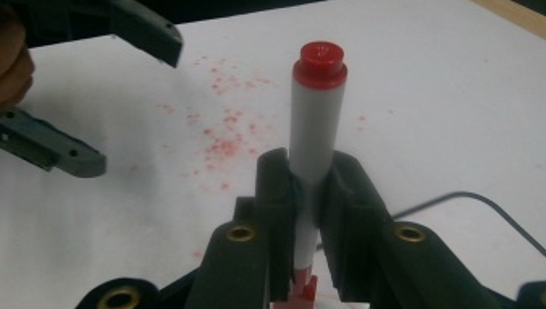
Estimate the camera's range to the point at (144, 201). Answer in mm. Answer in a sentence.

The estimated depth of the point at (144, 201) from the camera is 195 millimetres.

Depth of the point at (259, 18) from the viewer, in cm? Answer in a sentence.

In camera coordinates, the point at (259, 18) has a depth of 36.0 centimetres.

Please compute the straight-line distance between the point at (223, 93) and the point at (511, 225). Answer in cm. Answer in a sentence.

The real-world distance between the point at (223, 93) and the point at (511, 225) is approximately 20.3 centimetres.

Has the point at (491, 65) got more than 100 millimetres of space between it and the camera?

Yes.

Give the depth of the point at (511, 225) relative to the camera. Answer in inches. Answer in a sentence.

The distance between the lens and the point at (511, 225) is 7.2 inches.

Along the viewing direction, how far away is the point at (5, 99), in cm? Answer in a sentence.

The point at (5, 99) sits 18.8 centimetres from the camera.

